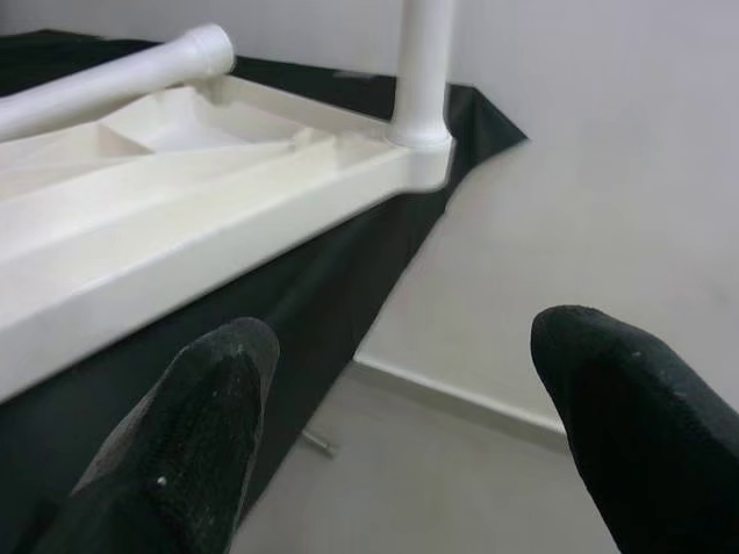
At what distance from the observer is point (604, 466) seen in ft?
0.243

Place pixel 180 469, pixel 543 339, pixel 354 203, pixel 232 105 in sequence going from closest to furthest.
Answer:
pixel 180 469
pixel 543 339
pixel 354 203
pixel 232 105

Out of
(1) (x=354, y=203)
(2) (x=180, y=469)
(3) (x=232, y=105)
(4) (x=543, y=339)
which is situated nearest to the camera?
(2) (x=180, y=469)

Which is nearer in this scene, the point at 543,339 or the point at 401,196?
the point at 543,339

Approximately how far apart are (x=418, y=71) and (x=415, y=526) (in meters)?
0.779

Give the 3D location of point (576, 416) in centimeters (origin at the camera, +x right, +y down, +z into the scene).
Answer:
(3.6, 2.4, 8.2)

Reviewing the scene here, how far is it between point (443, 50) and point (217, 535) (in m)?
0.314

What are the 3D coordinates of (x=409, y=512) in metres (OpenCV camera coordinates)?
(0.073, 0.427, 0.856)

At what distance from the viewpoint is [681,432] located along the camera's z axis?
0.200ft

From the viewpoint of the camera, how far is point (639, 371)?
0.225 ft

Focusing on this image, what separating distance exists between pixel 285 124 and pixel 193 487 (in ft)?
1.350

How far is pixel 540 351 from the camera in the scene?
97 mm

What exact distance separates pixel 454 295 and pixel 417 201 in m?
0.415

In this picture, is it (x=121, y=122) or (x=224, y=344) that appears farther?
(x=121, y=122)

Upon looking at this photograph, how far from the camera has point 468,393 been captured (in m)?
0.915

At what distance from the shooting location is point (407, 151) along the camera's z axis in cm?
35.9

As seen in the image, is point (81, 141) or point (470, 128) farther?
point (470, 128)

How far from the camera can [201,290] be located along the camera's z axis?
0.260m

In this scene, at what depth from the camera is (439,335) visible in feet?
2.836

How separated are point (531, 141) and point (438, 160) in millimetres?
314

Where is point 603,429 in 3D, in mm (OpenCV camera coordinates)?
(37, 24, 74)

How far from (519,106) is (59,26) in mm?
855

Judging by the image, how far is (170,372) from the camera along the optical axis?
2.99 inches
